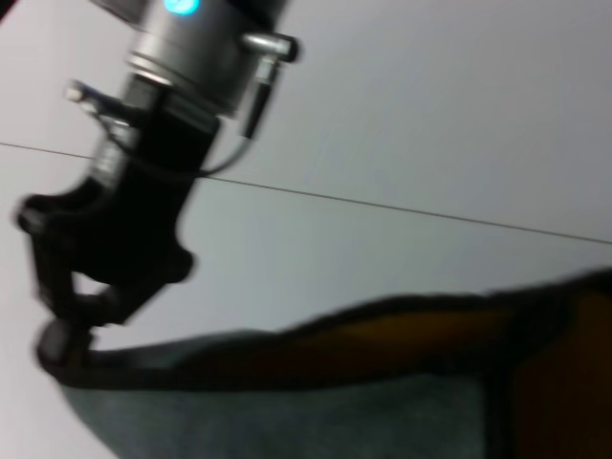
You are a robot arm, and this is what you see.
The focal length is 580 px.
- From the camera, how far is pixel [242, 230]? Report lengths in m.
- I'd say 0.567 m.
- From the camera, how far is pixel [405, 14]? Report lengths in m.
- I'd say 0.670 m.
- From the camera, how far is pixel [75, 27]? Report lengths in m.
- I'd say 0.779 m.
- From the camera, how far is pixel [52, 412]? Report lengths in m.
- I'd say 0.500 m.
- From the camera, how far is pixel [426, 253]? Report lengths in m.
- I'd say 0.520 m.
- From the camera, how far is pixel [426, 41]? Report lengths in m.
- I'd say 0.644 m.
